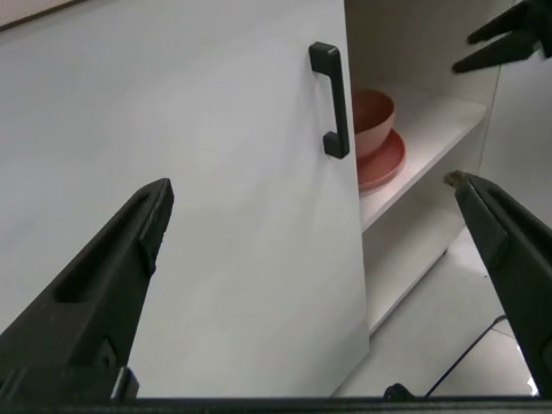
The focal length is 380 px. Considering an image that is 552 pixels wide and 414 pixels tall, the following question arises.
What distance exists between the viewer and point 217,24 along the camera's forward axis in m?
0.23

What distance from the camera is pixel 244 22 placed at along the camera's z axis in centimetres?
23.7

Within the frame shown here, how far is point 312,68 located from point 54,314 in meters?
0.26

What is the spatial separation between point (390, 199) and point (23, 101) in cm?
45.0

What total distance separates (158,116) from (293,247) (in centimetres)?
19.0

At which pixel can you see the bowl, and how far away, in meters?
[376,112], 0.582 meters

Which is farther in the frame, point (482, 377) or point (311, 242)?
point (482, 377)

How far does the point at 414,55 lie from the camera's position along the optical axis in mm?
665

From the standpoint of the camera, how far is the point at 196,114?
0.24m

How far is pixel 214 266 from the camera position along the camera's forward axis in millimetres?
304

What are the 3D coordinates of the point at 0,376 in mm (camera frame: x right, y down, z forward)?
(-46, 28, 65)

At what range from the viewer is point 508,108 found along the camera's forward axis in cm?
60.3

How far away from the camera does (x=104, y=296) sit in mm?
82

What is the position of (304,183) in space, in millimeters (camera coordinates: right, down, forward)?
(26, -21, 339)

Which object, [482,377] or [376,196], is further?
[482,377]

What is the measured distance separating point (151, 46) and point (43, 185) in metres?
0.09

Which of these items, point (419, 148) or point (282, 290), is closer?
point (282, 290)

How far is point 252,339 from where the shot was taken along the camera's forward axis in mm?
379
